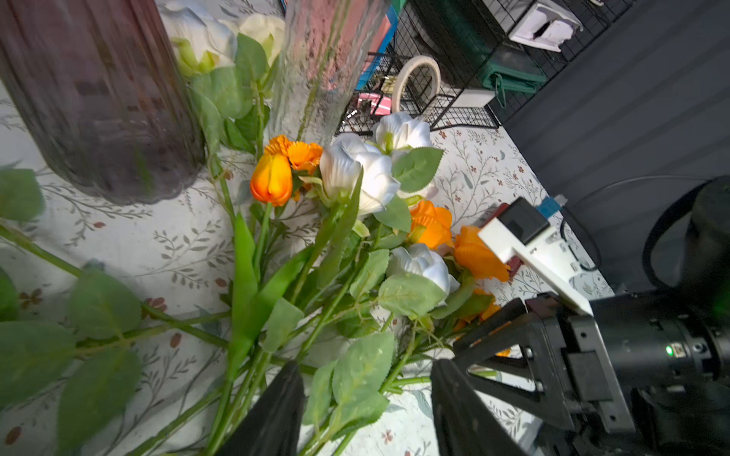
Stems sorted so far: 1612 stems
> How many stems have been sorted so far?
1612 stems
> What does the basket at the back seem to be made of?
Black metal wire
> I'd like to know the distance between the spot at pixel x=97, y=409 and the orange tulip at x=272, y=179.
17.5 centimeters.
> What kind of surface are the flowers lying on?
They are lying on a pale surface patterned with leafy sprigs.
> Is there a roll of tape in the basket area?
Yes, there is a pale roll of tape by the wire basket.
